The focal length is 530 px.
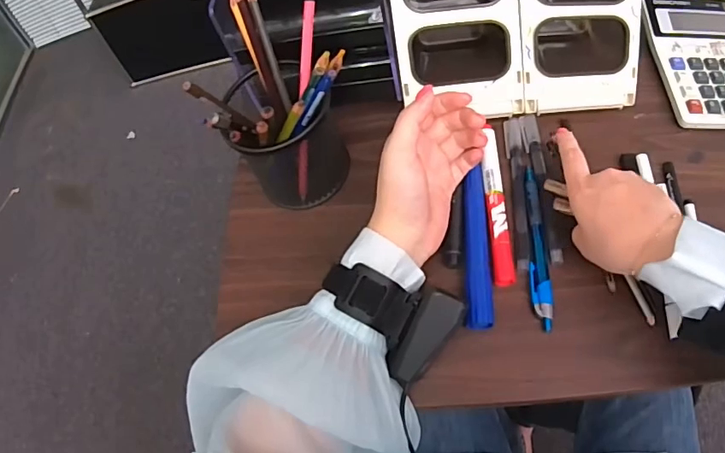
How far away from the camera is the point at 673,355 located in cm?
34.3

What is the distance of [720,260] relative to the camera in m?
0.256

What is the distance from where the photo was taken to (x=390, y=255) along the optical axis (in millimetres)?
353

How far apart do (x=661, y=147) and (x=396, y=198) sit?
0.841 ft

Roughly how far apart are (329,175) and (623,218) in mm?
247

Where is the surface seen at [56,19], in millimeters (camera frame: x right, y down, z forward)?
(-1241, -804, 1702)

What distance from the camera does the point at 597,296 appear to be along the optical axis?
1.222 ft

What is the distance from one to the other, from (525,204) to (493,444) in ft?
1.085

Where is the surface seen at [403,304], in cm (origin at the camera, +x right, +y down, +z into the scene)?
(2.8, 5.4, 35.9)

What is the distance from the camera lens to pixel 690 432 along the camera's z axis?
0.500 metres

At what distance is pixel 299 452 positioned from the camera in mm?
322

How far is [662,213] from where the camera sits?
0.301 metres

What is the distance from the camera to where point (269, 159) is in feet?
1.412

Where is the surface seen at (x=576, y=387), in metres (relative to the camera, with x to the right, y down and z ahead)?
(0.154, 0.118, 0.348)

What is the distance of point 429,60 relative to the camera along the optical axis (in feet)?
1.510
